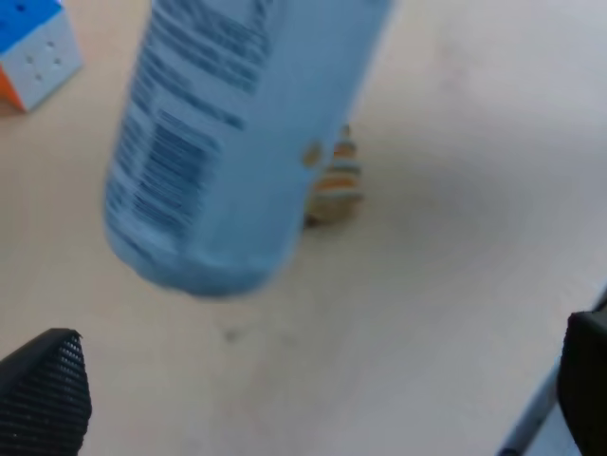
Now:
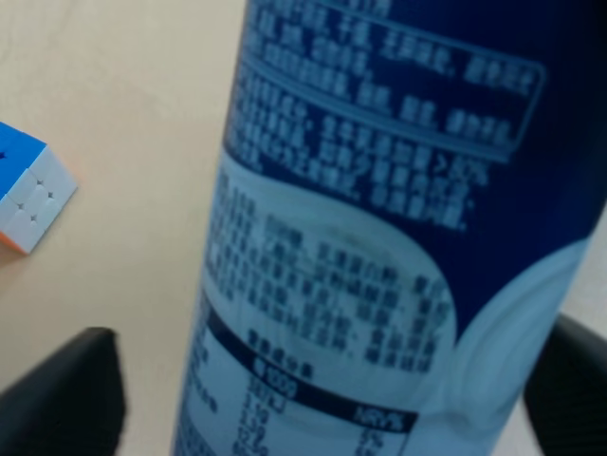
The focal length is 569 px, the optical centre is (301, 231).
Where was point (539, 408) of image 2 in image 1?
on the gripper
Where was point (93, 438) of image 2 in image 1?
on the gripper
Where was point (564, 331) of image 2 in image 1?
on the gripper
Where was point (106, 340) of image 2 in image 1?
on the gripper
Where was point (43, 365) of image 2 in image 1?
on the gripper
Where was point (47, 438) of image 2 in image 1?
on the gripper
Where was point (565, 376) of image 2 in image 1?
on the gripper
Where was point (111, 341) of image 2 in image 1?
on the gripper
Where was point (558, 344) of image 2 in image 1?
on the gripper
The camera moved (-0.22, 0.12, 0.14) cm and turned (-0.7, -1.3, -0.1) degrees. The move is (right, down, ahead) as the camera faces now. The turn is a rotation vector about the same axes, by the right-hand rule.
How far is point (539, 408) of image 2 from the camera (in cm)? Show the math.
In image 1: it moves with the camera, so can't triangulate
Depth by eye ≈ 11.6 cm
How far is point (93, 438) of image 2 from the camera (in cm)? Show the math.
In image 1: it moves with the camera, so can't triangulate
Depth by eye ≈ 10.5 cm
